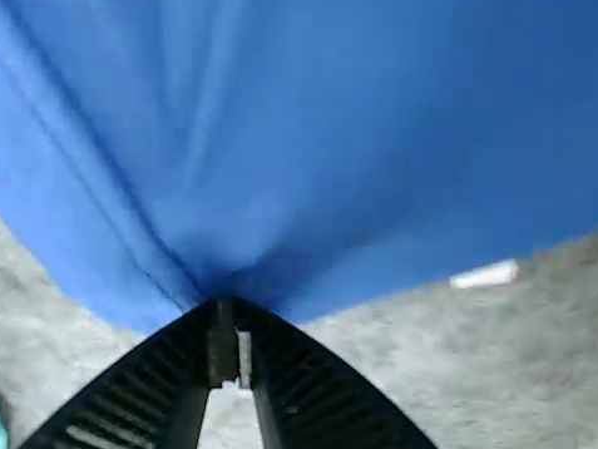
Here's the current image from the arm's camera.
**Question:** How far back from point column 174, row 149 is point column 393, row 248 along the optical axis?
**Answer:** 29 mm

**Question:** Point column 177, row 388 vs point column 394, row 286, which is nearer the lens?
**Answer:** point column 177, row 388

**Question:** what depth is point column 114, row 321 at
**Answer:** 137 mm

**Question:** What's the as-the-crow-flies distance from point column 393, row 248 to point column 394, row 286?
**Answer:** 13 mm

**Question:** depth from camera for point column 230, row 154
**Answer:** 114 mm

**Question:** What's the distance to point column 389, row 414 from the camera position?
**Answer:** 93 mm

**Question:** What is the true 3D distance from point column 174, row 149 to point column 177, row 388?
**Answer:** 45 mm

